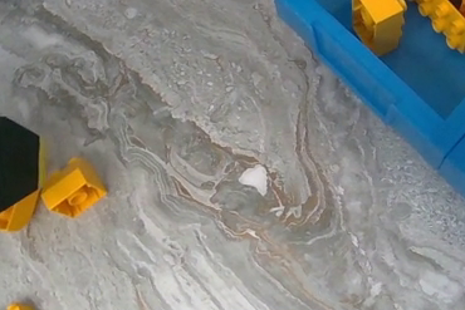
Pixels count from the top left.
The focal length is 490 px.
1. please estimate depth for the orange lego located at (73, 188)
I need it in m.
0.327 meters.
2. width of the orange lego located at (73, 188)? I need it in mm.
39 millimeters.
